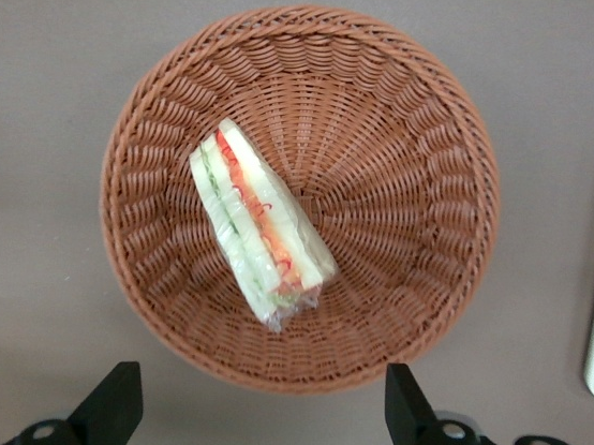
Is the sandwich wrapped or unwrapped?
Wrapped
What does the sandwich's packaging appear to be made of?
Clear plastic film
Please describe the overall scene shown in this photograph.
A wrapped sandwich with a pale bread exterior and red and green filling lies in a round, brown woven basket. The basket rests on a plain grey surface. Two black gripper fingers are visible at the bottom of the image, and part of a white object appears at the right edge.
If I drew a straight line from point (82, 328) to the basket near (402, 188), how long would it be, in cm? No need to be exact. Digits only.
32
